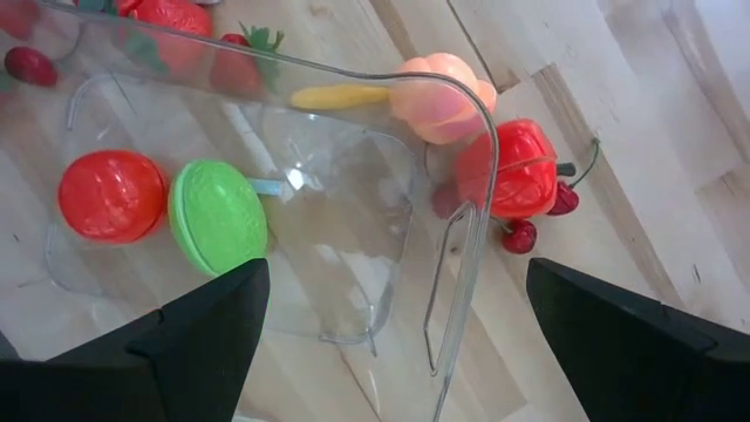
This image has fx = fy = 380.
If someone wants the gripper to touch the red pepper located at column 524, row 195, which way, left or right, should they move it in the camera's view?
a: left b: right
b
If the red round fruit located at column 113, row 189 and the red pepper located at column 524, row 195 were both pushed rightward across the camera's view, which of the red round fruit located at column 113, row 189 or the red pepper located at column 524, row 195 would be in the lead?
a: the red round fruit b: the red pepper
b
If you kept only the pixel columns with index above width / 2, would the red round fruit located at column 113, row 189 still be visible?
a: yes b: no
b
